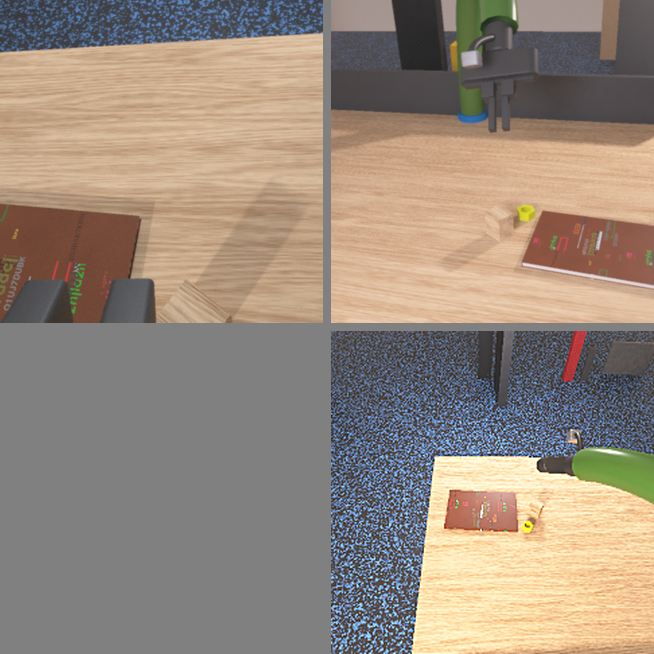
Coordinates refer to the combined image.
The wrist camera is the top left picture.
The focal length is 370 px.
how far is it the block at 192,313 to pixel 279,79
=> ~25.0 cm
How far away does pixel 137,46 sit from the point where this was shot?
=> ~43.7 cm
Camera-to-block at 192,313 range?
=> ~25.3 cm
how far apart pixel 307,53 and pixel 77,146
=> ~26.5 cm
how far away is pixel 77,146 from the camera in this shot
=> ~39.2 cm
